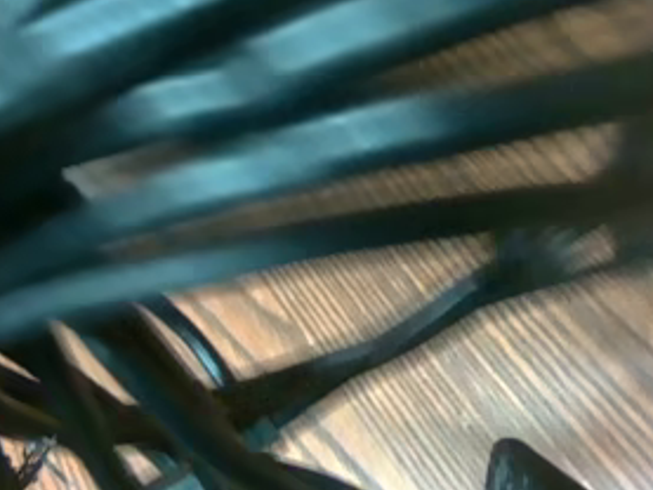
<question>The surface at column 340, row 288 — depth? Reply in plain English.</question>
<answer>From where the picture was taken, the surface at column 340, row 288 is about 0.306 m away.</answer>
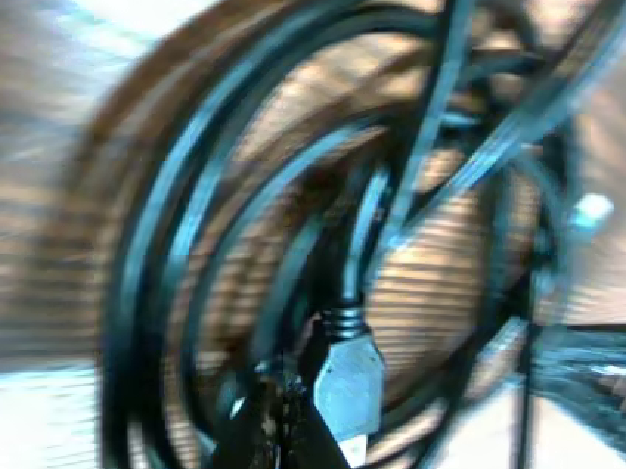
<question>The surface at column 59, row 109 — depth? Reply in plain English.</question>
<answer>From where the picture was taken, the surface at column 59, row 109 is about 0.063 m away.</answer>
